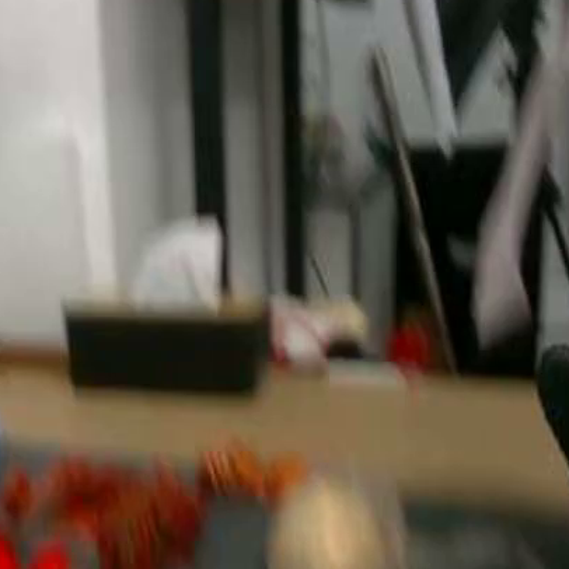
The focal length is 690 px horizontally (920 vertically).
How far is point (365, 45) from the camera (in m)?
2.84
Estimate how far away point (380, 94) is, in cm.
275.8
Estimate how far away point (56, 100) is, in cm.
89.5
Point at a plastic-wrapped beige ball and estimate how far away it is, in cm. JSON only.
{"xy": [332, 561], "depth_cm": 41.6}
